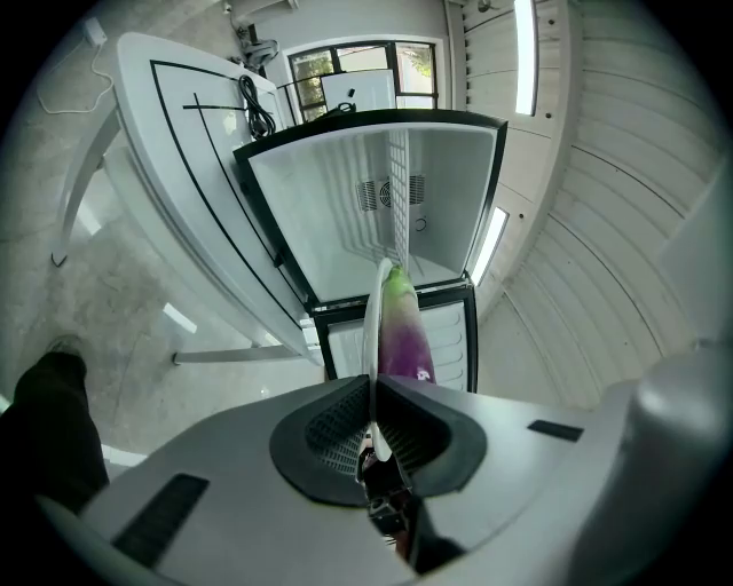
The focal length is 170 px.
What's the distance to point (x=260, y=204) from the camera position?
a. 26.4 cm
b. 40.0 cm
a.
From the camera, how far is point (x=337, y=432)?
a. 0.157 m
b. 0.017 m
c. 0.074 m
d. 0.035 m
c.
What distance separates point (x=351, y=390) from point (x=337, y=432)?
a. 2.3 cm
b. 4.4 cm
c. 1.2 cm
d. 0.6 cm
a.
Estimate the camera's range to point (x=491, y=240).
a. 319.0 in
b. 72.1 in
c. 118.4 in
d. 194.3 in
b.
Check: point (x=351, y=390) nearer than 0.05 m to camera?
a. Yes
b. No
b.
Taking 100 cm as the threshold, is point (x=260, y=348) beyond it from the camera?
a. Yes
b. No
b.
